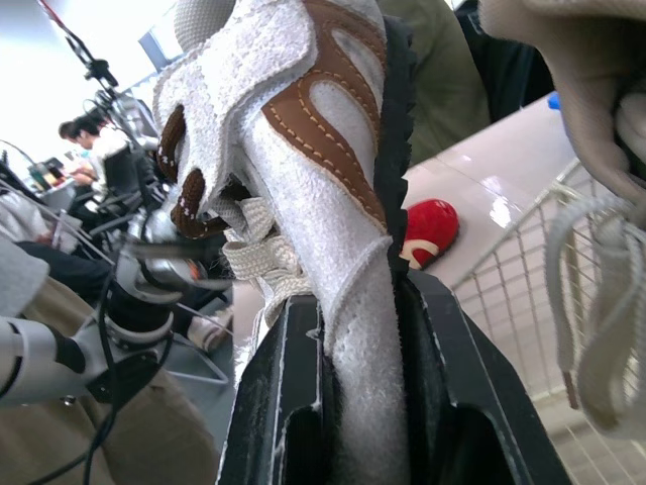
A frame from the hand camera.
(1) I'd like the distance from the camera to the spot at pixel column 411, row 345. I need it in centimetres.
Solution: 7.0 centimetres
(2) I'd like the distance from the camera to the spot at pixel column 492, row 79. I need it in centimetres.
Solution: 82.0 centimetres
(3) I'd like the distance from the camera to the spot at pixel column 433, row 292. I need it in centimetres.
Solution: 7.6 centimetres
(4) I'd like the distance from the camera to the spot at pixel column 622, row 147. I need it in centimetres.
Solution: 12.7 centimetres
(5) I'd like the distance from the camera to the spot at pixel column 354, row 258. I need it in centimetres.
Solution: 6.6 centimetres
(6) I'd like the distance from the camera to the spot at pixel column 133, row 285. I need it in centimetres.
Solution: 33.4 centimetres
